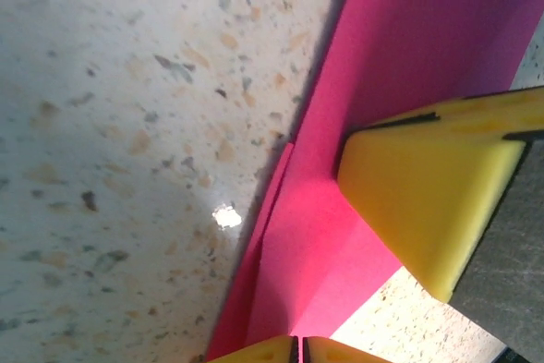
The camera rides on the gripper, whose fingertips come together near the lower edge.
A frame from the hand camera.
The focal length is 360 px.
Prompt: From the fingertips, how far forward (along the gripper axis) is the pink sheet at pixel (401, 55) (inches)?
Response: about 1.3 inches

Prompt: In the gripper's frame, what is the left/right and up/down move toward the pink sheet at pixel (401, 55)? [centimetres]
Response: right: 2.5 centimetres / up: 6.9 centimetres

